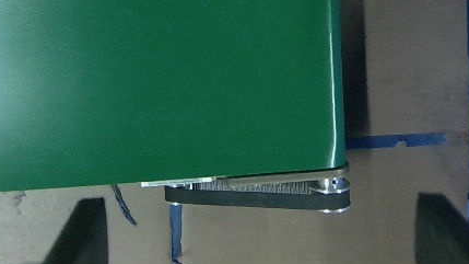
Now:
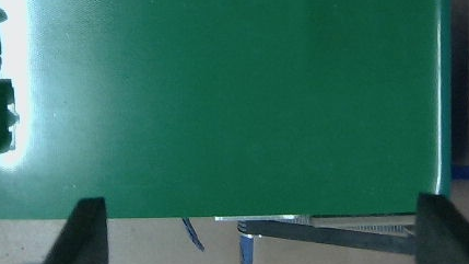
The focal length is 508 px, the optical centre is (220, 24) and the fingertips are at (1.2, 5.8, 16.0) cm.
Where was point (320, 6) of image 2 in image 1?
out of view
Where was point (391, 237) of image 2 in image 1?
[297, 194]
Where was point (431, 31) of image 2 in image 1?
[323, 16]
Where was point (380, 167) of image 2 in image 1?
[285, 134]
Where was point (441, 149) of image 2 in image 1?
[335, 119]
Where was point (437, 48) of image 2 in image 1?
[329, 31]
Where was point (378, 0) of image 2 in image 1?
out of view
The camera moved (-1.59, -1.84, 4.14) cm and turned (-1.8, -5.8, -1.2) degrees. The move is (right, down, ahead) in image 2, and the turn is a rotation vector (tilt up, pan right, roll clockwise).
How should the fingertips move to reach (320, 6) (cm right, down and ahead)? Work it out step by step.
In image 1: out of view, so can't triangulate
Depth by eye ≈ 27.5 cm
Right of the camera = (x − centre x) × depth / focal length = (320 − 220) × 27.5 / 508 = 5.4 cm
Down from the camera = (y − centre y) × depth / focal length = (6 − 24) × 27.5 / 508 = -1.0 cm
Offset = (right, down, depth) − fingertips = (5.4, -1.0, 27.5) − (1.2, 5.8, 16.0) = (4.2, -6.8, 11.5) cm
Between the fingers? no
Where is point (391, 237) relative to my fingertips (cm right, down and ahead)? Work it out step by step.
In image 1: (297, 194)
Lens distortion: small
Without the rotation = (297, 194) rotated by (1.8, 5.8, 1.2) degrees = (346, 182)
Disparity in y = 182 − 237 = -55 px
Pixels from centre = 182 − 24 = 158 px
Depth = (focal length × move down − pixels from centre × move ahead) / disparity = (508 × (-1.84) − 158 × 4.14) / (-55) = (-934.72 − 654.12) / (-55) = -1588.84 / (-55) = 28.9 cm
Right of the camera = (x − centre x) × depth / focal length = (391 − 220) × 28.9 / 508 = 9.7 cm
Down from the camera = (y − centre y) × depth / focal length = (237 − 24) × 28.9 / 508 = 12.1 cm
Offset = (right, down, depth) − fingertips = (9.7, 12.1, 28.9) − (1.2, 5.8, 16.0) = (8.5, 6.3, 12.9) cm
Between the fingers? no
